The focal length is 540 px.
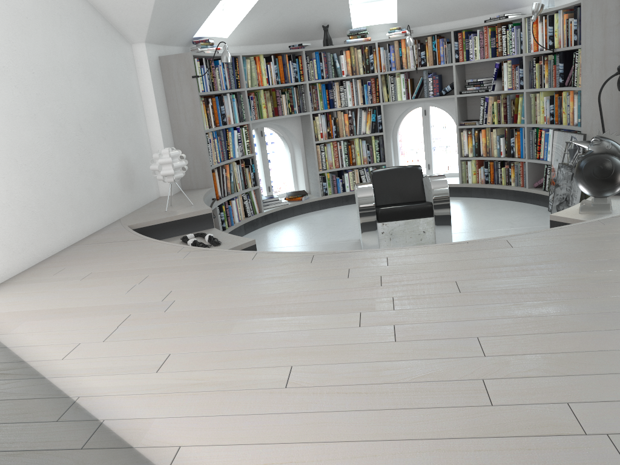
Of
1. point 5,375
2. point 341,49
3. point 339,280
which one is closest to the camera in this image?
point 5,375

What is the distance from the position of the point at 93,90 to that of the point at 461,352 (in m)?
3.70

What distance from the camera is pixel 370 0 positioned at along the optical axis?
679cm

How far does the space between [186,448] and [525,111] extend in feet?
18.2

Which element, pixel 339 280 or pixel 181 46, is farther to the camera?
pixel 181 46

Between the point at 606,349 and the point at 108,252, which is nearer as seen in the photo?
the point at 606,349

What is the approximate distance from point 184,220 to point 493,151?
389 cm

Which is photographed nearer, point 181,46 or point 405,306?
point 405,306

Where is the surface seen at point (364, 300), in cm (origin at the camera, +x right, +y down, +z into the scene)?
(23, 35, 222)

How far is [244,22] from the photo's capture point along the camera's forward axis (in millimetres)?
6134

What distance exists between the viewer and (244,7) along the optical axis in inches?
237

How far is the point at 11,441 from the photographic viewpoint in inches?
60.5

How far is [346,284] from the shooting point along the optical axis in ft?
7.95

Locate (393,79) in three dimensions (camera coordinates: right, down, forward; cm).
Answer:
(107, -175, 688)

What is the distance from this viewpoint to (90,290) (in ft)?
9.11

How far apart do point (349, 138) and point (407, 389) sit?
5.98 m

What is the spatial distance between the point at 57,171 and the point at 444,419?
10.7 feet

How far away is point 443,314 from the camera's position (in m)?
2.01

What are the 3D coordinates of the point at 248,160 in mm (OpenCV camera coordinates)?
(-734, -665, 6412)

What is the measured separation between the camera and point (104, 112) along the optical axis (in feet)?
14.6

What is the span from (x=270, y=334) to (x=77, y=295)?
1245 mm

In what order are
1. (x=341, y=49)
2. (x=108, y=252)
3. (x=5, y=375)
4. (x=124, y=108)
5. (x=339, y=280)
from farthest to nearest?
(x=341, y=49) → (x=124, y=108) → (x=108, y=252) → (x=339, y=280) → (x=5, y=375)

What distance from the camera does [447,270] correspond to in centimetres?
244
